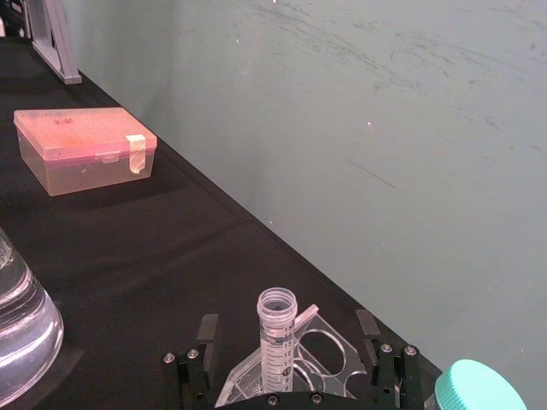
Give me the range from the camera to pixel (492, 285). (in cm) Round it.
about 58 centimetres
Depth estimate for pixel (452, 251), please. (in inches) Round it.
about 24 inches
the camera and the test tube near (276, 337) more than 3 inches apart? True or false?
true
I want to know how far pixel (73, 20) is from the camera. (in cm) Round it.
about 126 centimetres
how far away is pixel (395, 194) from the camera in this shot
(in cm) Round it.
about 65 centimetres
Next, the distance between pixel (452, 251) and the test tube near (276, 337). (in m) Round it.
about 0.56 metres
